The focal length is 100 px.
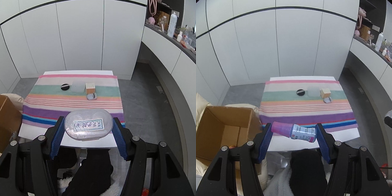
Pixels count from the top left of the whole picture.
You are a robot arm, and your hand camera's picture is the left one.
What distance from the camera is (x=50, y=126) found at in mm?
441

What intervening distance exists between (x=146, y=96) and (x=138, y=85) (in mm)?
197

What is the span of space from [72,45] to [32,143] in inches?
44.74

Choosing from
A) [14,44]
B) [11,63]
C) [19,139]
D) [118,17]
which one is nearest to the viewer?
[19,139]

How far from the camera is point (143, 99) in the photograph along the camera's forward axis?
1169mm

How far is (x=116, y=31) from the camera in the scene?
0.849 meters

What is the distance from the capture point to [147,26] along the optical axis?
0.719 meters

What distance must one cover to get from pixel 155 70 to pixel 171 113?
82.9cm

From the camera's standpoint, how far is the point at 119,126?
0.097 metres

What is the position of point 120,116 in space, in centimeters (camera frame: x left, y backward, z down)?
(-11.5, -50.2, 9.8)

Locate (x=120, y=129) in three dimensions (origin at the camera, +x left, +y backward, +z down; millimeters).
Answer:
(-22, -93, 31)

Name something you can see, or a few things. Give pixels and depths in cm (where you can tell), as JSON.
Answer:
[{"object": "white bottle", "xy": [172, 24]}, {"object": "frosted square lid", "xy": [78, 87], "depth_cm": 59.6}, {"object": "black disc", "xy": [64, 87], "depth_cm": 59.3}, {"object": "long shelf", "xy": [177, 42]}, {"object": "clear oval case", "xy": [88, 124]}, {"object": "striped cloth", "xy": [70, 104], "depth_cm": 53.2}]

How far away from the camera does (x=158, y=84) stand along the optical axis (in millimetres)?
1372

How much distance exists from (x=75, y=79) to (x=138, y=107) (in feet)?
2.629

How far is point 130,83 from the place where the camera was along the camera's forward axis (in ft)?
4.371

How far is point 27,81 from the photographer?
1.277m

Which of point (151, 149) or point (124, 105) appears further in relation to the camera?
point (124, 105)

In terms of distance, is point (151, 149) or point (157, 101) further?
point (157, 101)
